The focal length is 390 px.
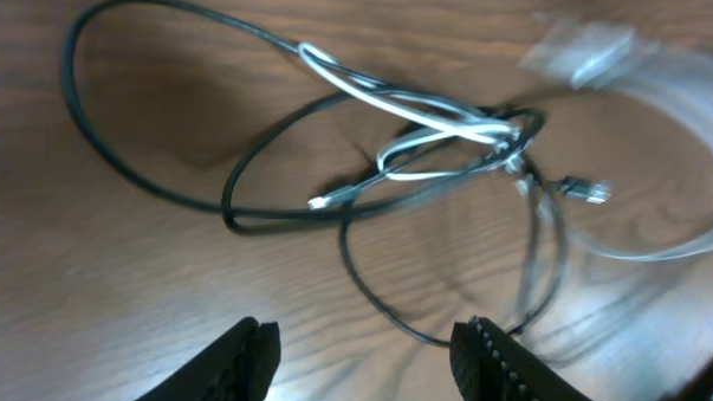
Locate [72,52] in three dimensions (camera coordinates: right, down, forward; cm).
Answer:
(-14.2, -7.4, 19.6)

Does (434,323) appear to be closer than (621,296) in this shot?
Yes

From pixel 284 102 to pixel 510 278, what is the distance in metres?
0.225

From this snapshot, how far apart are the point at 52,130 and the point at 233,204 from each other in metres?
0.091

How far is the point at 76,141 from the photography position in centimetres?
19.1

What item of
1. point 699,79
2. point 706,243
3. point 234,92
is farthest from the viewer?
point 699,79

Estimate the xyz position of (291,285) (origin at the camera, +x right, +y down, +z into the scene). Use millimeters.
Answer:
(-39, 51, 230)

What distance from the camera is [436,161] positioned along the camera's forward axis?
11.58 inches

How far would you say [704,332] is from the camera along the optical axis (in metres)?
0.451

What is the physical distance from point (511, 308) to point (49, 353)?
0.299 metres

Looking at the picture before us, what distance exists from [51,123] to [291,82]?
12.7 centimetres

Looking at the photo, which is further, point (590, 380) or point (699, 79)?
point (699, 79)

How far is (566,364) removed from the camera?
0.331m

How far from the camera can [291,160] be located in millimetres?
241

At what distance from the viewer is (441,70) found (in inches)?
12.19

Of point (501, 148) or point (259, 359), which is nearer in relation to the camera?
point (259, 359)

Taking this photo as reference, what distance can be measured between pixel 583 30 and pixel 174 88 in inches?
16.75

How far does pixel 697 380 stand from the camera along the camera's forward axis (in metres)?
0.429

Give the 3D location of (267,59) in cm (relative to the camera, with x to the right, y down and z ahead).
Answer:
(-5.5, -8.8, 24.3)

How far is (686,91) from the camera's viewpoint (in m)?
0.517

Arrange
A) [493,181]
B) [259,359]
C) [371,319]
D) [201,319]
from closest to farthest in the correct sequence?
[259,359] → [201,319] → [371,319] → [493,181]

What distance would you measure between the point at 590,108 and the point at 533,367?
42.0 centimetres

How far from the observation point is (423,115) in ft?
0.943
